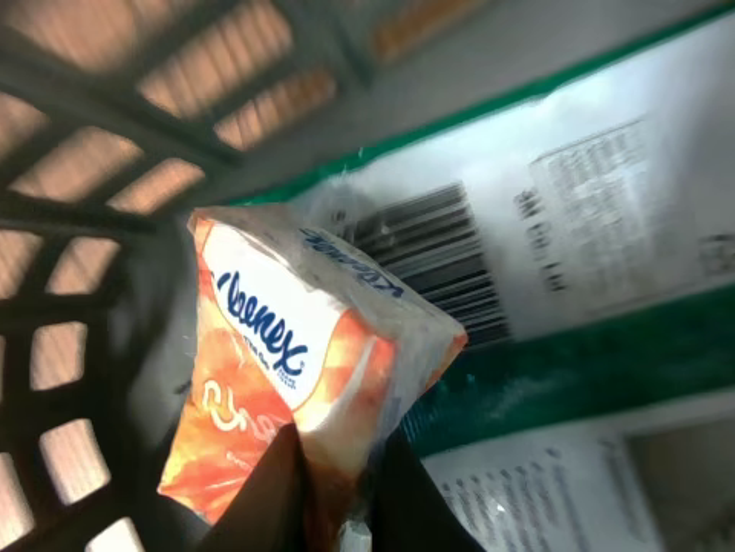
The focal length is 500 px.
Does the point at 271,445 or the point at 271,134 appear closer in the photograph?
the point at 271,445

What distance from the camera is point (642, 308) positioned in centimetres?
10.3

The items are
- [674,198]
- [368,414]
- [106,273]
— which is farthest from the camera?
[106,273]

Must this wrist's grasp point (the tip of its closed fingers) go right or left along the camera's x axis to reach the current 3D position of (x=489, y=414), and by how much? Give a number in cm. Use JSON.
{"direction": "right", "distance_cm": 3.4}

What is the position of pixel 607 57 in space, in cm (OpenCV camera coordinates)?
(4.8, -4.4, 10.4)

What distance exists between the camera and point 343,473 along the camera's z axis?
0.079m

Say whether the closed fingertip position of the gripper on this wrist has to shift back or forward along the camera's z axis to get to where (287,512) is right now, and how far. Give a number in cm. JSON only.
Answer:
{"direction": "back", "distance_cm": 2.8}

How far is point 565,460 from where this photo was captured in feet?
0.355

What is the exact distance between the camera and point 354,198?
0.114m

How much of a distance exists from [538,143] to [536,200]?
1.2 centimetres

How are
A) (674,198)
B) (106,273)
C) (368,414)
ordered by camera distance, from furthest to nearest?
1. (106,273)
2. (674,198)
3. (368,414)

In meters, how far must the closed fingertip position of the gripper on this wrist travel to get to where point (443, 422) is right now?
0.031

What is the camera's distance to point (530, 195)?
0.348 ft

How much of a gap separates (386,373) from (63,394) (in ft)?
0.307

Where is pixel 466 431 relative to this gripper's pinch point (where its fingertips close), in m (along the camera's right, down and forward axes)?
(0.030, 0.001, 0.017)

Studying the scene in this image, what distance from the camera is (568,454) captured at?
0.108 m

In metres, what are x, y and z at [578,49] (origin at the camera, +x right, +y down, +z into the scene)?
(0.043, -0.047, 0.105)

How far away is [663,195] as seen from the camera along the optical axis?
0.101 metres

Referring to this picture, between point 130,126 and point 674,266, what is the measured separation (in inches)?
4.17

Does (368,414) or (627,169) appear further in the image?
(627,169)

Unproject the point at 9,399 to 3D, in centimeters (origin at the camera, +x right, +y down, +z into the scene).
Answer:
(-8.3, 2.9, 10.9)

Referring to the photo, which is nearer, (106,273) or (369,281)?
(369,281)

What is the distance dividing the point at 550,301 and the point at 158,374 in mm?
102

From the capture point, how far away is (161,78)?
78 millimetres

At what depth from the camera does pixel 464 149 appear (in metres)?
0.109

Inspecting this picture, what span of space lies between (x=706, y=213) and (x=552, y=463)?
59 millimetres

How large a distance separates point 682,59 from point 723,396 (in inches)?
2.59
